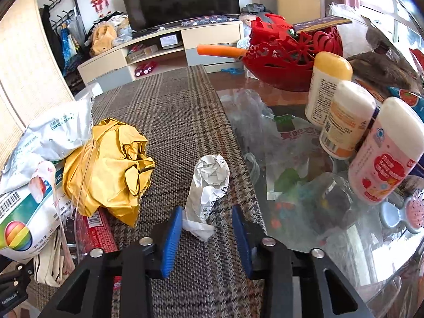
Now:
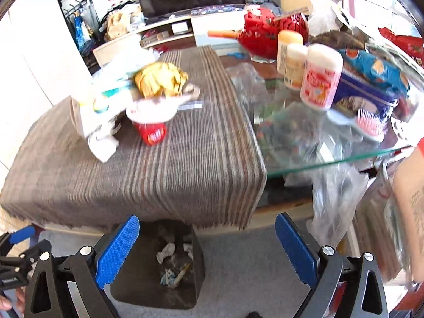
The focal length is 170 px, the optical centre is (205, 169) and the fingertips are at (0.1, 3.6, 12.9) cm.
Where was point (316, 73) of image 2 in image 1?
[393, 160]
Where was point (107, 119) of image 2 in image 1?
[38, 250]
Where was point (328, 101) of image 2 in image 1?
[388, 194]
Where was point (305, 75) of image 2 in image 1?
[372, 157]
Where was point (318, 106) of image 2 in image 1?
[375, 202]
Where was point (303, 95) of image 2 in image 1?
[357, 182]
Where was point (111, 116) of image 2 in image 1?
[39, 246]
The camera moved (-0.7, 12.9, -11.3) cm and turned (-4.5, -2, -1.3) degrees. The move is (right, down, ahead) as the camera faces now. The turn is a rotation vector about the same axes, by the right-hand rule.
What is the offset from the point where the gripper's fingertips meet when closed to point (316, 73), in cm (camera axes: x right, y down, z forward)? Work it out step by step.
Match in image 1: (393, 160)
Lens distortion: too large to triangulate
Depth by eye ≈ 17.4 cm
Right of the camera ≈ 15.8 cm
Down from the camera ≈ -13.7 cm
Offset = (right, down, depth) − fingertips = (15.8, -13.7, 17.4) − (0.1, 3.6, 12.9) = (15.7, -17.3, 4.5) cm
Between the fingers? no
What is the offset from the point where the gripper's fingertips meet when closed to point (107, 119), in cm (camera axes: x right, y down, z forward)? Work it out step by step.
Match in image 1: (38, 250)
Lens distortion: too large to triangulate
Depth by eye ≈ 20.0 cm
Right of the camera ≈ -13.6 cm
Down from the camera ≈ -6.9 cm
Offset = (right, down, depth) − fingertips = (-13.6, -6.9, 20.0) − (0.1, 3.6, 12.9) = (-13.7, -10.5, 7.1) cm
Between the fingers? no
